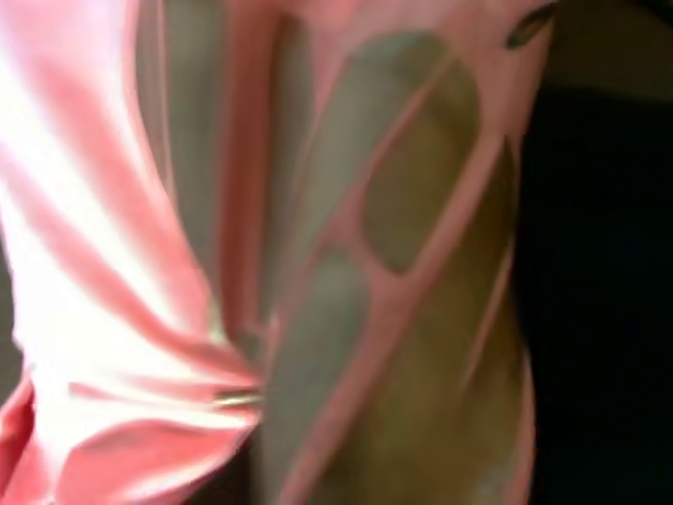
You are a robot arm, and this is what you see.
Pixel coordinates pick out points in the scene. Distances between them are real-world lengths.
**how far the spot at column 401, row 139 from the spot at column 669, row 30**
That's roughly 6.5 cm.

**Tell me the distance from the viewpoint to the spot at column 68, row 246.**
Roughly 9.6 cm from the viewpoint.

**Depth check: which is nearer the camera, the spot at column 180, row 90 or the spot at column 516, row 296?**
The spot at column 180, row 90 is closer to the camera.

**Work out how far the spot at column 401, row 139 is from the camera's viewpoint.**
The spot at column 401, row 139 sits about 7.9 cm away.

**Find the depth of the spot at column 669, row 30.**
The depth is 9.0 cm.

